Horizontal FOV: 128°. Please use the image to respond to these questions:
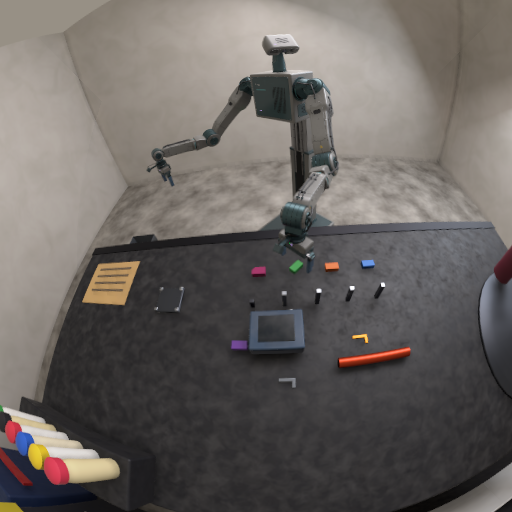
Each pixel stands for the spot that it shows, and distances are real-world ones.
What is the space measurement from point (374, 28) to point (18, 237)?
4609 millimetres

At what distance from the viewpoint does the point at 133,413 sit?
615mm

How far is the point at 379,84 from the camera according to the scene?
206.2 centimetres

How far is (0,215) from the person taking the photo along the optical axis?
118.3 cm

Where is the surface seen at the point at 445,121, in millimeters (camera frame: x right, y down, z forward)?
(2903, -2061, 2200)

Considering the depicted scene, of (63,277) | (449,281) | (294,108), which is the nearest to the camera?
(449,281)

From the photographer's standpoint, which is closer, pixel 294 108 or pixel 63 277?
pixel 294 108

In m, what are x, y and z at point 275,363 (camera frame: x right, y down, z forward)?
(0.065, 0.358, 0.702)

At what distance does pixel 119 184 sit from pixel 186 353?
355.1 cm

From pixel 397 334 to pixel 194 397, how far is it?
74.6 centimetres

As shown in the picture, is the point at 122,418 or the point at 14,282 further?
the point at 14,282

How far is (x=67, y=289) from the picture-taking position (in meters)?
2.119

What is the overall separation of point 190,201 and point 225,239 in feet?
6.288

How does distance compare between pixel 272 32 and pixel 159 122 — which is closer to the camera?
pixel 272 32

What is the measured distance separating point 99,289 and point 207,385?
0.782m

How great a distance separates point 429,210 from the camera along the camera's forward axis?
2.117 m

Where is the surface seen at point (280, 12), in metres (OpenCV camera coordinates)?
(0.275, -2.730, 1.497)

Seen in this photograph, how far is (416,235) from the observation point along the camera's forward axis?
37.18 inches

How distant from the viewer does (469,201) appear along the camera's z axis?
2130mm

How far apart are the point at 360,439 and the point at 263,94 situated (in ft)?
5.050

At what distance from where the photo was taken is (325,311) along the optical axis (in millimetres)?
794

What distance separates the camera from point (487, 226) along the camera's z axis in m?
0.888

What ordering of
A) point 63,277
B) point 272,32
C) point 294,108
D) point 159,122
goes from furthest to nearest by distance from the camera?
point 159,122, point 63,277, point 272,32, point 294,108
